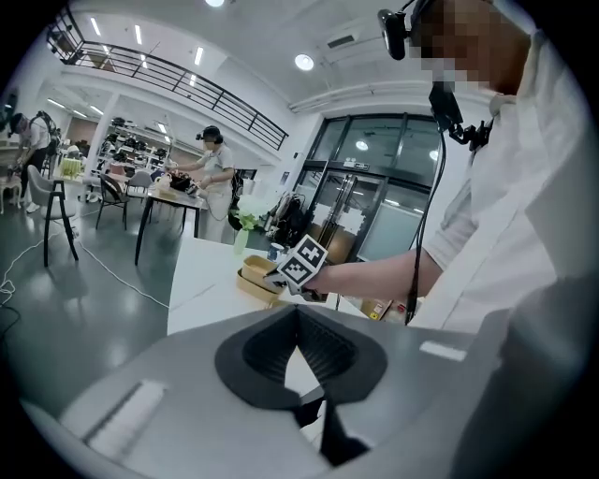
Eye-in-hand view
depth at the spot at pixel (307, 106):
11.8 feet
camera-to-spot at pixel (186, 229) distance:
7.6 feet
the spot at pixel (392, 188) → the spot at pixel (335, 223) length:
4.9 feet
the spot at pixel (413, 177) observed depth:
7.3 feet
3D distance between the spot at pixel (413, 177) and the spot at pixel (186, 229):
14.9 feet
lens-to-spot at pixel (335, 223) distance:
10.9 feet
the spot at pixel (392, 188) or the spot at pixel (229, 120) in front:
the spot at pixel (392, 188)
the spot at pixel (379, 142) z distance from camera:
9.1 feet
